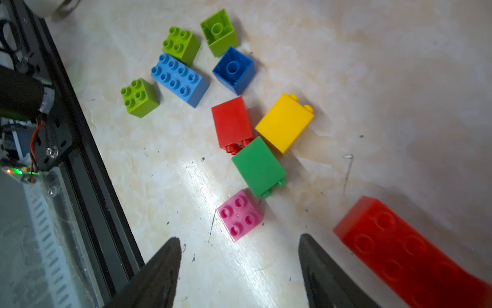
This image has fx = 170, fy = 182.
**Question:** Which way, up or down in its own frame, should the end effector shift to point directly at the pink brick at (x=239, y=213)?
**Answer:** down

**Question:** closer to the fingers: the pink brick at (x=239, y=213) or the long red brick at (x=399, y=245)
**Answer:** the pink brick

